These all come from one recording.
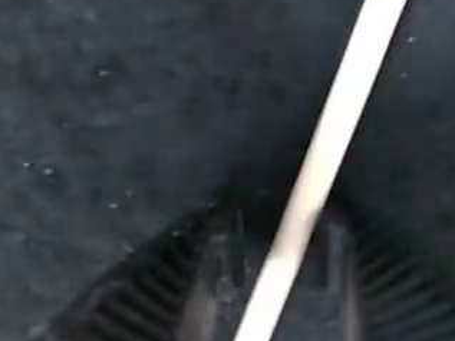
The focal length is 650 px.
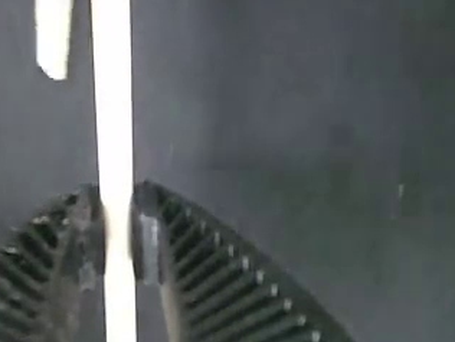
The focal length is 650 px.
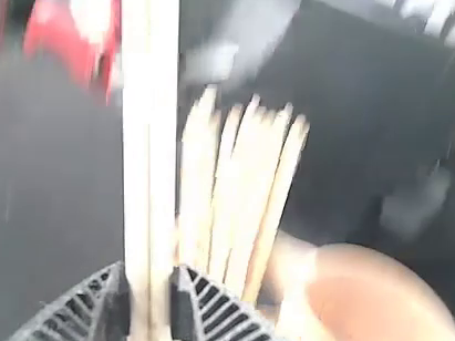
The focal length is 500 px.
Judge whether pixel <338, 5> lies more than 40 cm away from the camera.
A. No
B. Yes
B
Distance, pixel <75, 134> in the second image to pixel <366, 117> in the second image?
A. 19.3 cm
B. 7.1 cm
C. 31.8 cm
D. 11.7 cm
B
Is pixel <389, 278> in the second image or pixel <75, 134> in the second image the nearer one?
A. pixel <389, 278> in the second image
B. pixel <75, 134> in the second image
B
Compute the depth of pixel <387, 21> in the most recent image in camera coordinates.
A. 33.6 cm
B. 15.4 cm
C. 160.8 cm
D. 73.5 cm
D
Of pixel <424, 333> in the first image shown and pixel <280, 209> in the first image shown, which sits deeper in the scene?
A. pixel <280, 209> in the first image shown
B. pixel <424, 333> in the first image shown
A
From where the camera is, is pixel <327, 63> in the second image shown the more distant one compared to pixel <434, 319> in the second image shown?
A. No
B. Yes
A
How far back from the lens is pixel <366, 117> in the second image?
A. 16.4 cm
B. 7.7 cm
A
